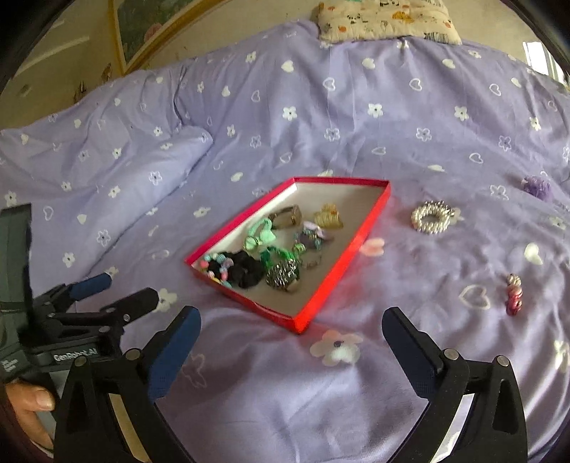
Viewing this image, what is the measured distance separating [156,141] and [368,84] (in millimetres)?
817

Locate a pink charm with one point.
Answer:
(513, 291)

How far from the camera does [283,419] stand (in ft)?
0.366

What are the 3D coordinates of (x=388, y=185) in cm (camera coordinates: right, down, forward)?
(15.9, -9.6, 31.8)

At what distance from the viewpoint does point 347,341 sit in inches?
6.09

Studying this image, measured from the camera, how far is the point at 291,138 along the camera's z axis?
0.561m

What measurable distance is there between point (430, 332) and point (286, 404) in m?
0.127

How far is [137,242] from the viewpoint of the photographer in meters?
0.440

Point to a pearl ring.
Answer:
(431,221)

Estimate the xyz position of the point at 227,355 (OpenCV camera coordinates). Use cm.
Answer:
(-5.2, 9.3, 16.2)

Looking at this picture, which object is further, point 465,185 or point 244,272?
point 465,185

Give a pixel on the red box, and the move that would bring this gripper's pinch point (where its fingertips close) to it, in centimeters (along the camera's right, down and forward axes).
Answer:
[338,263], offset (4.8, -1.8, 8.6)

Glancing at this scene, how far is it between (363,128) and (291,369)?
0.563m

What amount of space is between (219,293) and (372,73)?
0.633 m

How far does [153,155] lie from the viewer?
22.86 inches

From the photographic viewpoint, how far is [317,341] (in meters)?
0.168

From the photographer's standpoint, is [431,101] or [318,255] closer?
[318,255]

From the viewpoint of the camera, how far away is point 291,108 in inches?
21.35

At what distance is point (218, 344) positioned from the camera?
176mm

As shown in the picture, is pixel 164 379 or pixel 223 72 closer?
pixel 164 379
